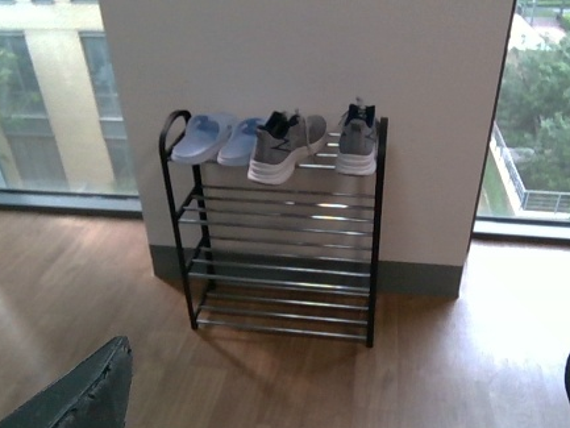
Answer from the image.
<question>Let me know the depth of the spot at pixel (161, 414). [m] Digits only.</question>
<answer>1.098</answer>
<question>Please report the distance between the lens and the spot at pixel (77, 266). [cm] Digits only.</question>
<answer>161.4</answer>
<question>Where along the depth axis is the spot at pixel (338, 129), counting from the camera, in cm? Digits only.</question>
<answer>122.0</answer>
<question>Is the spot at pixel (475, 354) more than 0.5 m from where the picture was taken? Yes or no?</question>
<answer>yes</answer>
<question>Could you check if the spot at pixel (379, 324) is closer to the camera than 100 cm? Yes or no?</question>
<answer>no</answer>
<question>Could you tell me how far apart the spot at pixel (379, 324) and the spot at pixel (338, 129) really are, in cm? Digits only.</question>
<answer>49.6</answer>
